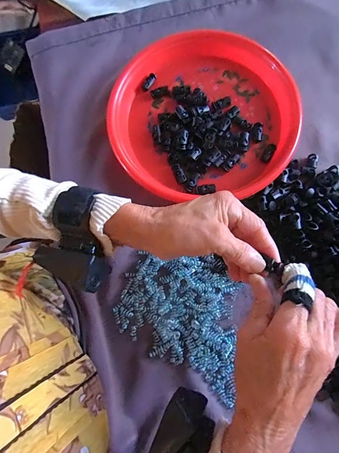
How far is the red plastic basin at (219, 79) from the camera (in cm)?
38.6
